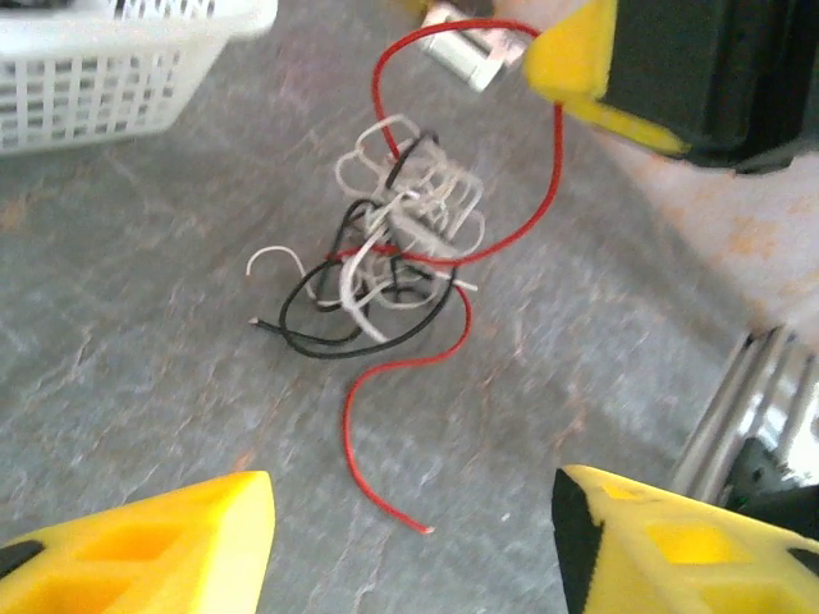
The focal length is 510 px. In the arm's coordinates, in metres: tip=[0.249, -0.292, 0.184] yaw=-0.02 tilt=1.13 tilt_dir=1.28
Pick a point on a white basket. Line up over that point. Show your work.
White basket: pixel (95, 70)
Going straight down, the gripper lands at: (227, 584)
Gap right in the image ≈ -0.112 m
Gap up in the image ≈ 0.189 m
Image right, in the arm's axes = (cos(yaw), sin(yaw)) = (cos(-0.02), sin(-0.02)) = (1.000, -0.020)
Image up, in the arm's axes = (-sin(yaw), cos(yaw)) = (0.020, 1.000)
Move = gap right × image right + gap up × image up = -0.112 × (1.000, -0.020) + 0.189 × (0.020, 1.000) = (-0.108, 0.191) m
Goal = tip + move = (0.249, -0.292) + (-0.108, 0.191) = (0.141, -0.101) m
Distance to move = √((-0.108)² + 0.191²) = 0.219 m
Already lined up (within 0.02 m)? 0.219 ≥ 0.02, so no
